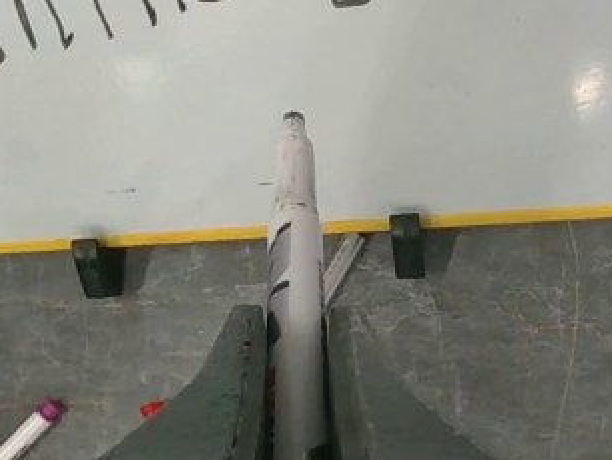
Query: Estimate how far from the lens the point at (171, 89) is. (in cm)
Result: 36.9 centimeters from the camera.
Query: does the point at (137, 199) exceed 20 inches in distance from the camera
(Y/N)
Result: N
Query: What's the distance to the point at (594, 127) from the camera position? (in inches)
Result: 13.5 inches, roughly.
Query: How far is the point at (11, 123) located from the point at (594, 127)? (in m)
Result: Looks like 0.253 meters.
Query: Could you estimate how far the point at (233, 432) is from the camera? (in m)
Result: It's roughly 0.089 meters from the lens.
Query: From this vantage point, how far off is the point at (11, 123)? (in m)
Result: 0.392 meters, roughly.
